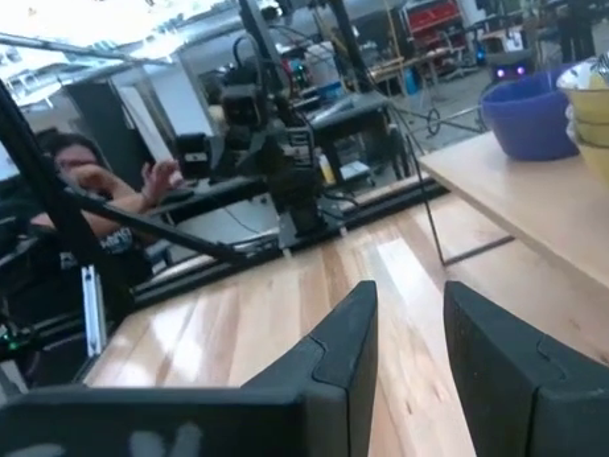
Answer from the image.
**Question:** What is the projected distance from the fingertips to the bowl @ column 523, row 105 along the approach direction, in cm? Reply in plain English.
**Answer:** The approach-axis offset between the TCP and the bowl @ column 523, row 105 is 26.5 cm.

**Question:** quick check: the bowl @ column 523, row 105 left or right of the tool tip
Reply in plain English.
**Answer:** The bowl @ column 523, row 105 is positioned to the gripper's right.

